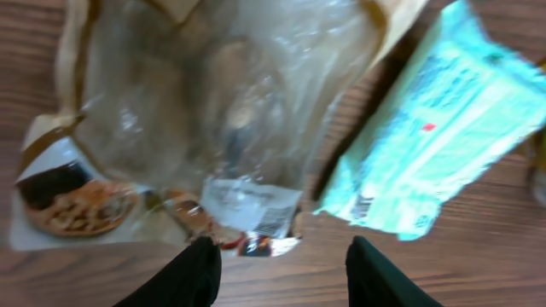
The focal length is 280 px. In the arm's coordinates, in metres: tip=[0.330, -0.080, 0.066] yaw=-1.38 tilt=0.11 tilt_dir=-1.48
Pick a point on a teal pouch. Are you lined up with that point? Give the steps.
Teal pouch: pixel (461, 110)
Going straight down, the gripper lands at: (259, 154)
Gap right in the image ≈ 0.092 m
Gap up in the image ≈ 0.035 m
Image right, in the arm's axes = (cos(yaw), sin(yaw)) = (cos(-1.38), sin(-1.38)) = (0.190, -0.982)
Image up, in the arm's axes = (-sin(yaw), cos(yaw)) = (0.982, 0.190)
Move = gap right × image right + gap up × image up = 0.092 × (0.190, -0.982) + 0.035 × (0.982, 0.190) = (0.052, -0.084) m
New position = tip + move = (0.330, -0.080) + (0.052, -0.084) = (0.382, -0.164) m
Length of the move = √(0.052² + (-0.084)²) = 0.099 m
Lined up (within 0.02 m)? 0.099 ≥ 0.02, so no
